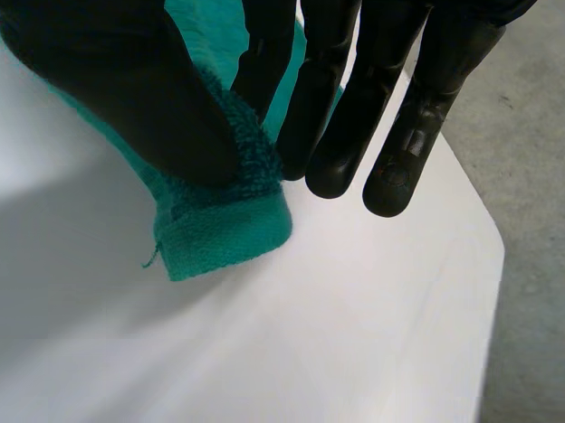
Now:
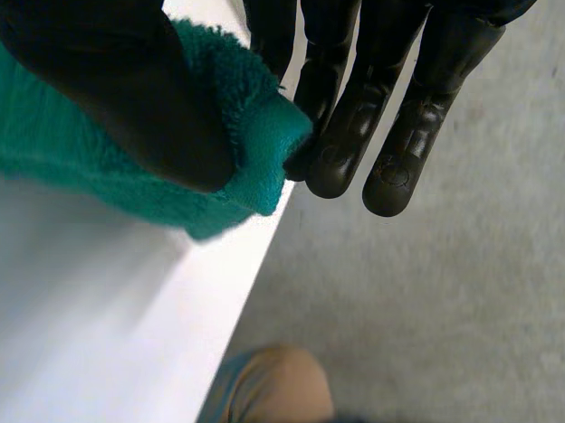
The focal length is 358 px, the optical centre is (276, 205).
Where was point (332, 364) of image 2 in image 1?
out of view
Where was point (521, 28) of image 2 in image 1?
out of view
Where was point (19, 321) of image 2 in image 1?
[348, 410]
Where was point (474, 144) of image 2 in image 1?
out of view
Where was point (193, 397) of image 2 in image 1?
out of view
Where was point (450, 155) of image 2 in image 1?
out of view
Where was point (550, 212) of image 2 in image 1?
out of view
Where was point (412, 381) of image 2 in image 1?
out of view
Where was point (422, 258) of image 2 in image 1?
out of view
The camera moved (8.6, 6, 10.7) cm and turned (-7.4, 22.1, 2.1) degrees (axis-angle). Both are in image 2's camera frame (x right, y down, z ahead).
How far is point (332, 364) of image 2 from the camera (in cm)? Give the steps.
In image 1: out of view, so can't triangulate
Depth ≈ 84.9 cm
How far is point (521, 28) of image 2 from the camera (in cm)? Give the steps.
In image 1: out of view, so can't triangulate
Depth ≈ 48.2 cm
